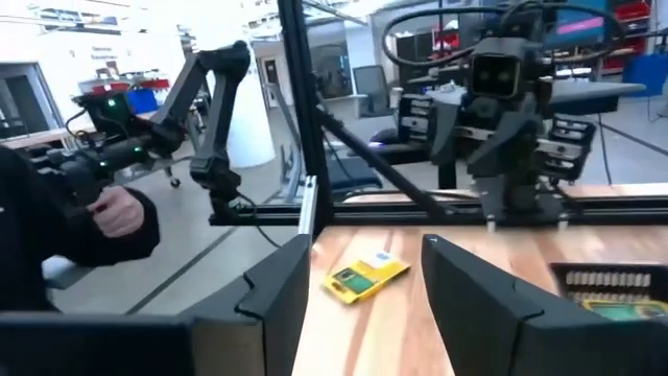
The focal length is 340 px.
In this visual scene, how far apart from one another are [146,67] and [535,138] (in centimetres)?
560.1

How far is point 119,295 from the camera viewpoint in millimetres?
2138

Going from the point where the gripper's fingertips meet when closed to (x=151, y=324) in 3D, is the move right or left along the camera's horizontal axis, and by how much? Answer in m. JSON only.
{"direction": "left", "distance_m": 0.030}

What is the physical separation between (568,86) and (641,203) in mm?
638

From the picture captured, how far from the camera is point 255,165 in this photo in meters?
4.419

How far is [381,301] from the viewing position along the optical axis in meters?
0.449

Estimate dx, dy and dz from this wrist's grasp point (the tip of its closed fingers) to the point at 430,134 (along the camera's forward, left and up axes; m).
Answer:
(0.251, -0.092, 0.077)

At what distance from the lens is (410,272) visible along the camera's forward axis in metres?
0.500

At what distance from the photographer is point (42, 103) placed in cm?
449.6

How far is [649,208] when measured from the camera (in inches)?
21.27

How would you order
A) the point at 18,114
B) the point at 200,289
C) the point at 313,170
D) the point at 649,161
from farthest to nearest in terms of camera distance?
the point at 18,114, the point at 649,161, the point at 200,289, the point at 313,170

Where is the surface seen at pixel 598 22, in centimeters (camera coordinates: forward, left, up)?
(71.1, -56.0, 35.3)

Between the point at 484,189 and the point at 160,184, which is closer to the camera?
the point at 484,189

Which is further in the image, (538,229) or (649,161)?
(649,161)

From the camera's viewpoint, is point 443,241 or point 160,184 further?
point 160,184

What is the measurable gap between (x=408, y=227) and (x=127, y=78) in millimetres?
5413

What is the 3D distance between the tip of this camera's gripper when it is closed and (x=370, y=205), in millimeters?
602

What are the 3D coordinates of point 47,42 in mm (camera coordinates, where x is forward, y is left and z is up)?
(4405, 3750, 1926)

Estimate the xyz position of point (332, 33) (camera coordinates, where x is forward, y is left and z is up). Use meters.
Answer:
(4.494, 0.019, 2.067)

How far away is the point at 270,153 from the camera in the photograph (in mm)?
4389

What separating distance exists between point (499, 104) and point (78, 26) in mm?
5834

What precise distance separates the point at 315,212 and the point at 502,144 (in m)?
0.426

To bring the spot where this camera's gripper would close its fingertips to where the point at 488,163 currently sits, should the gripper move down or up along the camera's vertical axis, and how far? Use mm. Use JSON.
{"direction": "up", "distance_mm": 41}

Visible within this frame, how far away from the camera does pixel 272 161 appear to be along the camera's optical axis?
4.505 metres

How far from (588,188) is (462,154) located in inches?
17.06

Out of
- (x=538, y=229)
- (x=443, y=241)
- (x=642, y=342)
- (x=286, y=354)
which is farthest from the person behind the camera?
(x=538, y=229)

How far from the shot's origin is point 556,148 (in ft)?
1.082
